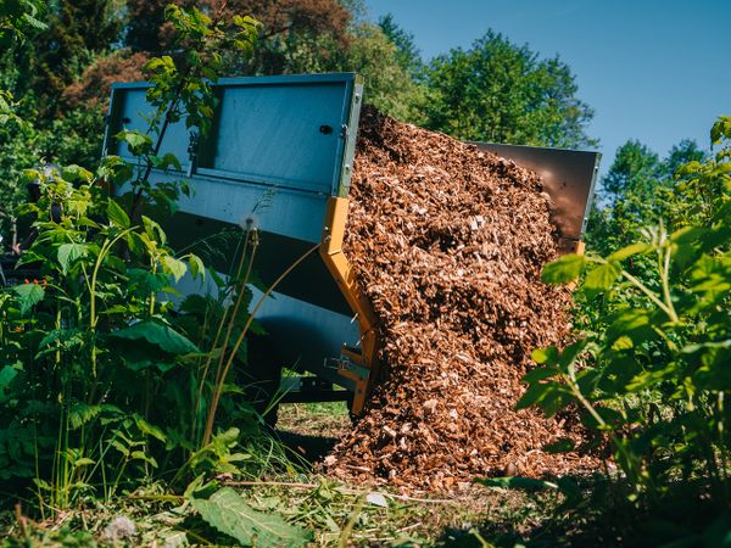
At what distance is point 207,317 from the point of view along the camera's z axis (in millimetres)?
3848

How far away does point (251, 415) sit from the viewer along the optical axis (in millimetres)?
4293

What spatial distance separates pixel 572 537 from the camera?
2678mm

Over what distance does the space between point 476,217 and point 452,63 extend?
13852mm

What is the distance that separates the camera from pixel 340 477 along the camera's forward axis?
4016 millimetres

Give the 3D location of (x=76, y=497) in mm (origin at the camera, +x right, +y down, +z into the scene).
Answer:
(-1195, 923, 3145)

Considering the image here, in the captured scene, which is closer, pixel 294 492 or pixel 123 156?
pixel 294 492

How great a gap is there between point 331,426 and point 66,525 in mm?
3402

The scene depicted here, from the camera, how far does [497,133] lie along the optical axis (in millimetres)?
17234

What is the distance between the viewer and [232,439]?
3371 mm

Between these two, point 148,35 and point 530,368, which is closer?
point 530,368

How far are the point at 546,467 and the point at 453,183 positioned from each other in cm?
193

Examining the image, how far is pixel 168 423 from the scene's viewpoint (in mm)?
3547

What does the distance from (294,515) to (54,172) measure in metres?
2.01

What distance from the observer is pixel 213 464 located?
3295mm

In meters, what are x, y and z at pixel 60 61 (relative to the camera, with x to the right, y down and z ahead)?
(-13.39, -9.32, 33.41)

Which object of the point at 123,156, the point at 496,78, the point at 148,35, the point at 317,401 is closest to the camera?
the point at 317,401

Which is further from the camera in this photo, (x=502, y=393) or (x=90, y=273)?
(x=502, y=393)

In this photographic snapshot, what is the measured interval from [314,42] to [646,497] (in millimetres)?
29020

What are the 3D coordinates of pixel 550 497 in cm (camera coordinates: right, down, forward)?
(86, 104, 355)

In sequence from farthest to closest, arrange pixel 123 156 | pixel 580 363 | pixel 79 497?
pixel 123 156 > pixel 580 363 > pixel 79 497

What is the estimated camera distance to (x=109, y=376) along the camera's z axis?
3.32m

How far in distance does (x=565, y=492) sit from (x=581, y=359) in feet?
7.29
